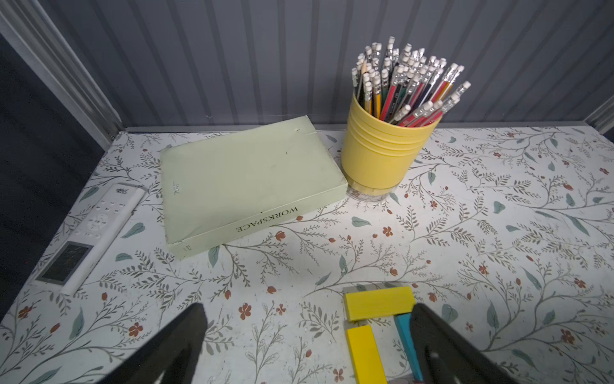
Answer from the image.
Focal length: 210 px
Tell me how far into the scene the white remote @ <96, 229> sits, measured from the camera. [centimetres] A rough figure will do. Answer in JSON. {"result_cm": 31}
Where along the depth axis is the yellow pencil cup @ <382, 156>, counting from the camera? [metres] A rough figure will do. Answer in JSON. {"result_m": 0.29}
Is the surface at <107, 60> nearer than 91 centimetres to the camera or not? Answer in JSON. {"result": true}
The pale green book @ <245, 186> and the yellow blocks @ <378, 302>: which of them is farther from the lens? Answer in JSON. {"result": "pale green book"}
